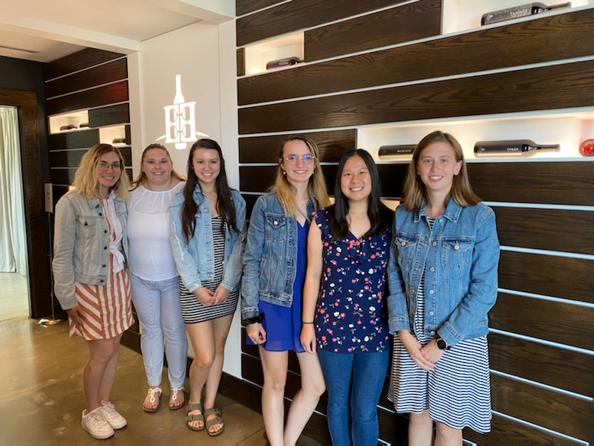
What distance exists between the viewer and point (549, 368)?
172cm

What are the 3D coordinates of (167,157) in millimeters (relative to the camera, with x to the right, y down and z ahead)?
(-768, -385, 2574)

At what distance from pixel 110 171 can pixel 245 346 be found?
140cm

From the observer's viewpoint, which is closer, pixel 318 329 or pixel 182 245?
pixel 318 329

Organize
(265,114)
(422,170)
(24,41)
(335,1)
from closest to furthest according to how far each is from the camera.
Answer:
(422,170) < (335,1) < (265,114) < (24,41)

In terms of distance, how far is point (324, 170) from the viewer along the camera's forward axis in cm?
238

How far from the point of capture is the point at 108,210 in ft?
8.09

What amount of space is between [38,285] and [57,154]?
4.53 feet

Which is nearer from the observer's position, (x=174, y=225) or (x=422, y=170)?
(x=422, y=170)

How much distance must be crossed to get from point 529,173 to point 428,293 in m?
0.61

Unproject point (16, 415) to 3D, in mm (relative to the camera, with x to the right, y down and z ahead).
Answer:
(-1775, 1220, 2752)

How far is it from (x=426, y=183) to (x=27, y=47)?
3.94 metres

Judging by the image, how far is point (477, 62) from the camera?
1.77m

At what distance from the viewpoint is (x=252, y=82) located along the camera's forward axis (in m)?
2.66

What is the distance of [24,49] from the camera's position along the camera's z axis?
397cm

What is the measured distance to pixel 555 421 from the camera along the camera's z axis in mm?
1724

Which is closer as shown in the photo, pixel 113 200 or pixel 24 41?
pixel 113 200

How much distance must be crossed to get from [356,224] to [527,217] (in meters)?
0.67

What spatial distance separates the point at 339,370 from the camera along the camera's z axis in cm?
188

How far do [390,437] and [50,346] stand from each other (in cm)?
312

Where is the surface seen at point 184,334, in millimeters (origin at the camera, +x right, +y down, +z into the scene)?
(-722, 713, 2791)

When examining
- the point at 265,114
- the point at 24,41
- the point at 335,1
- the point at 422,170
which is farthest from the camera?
the point at 24,41

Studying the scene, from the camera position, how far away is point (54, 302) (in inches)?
183
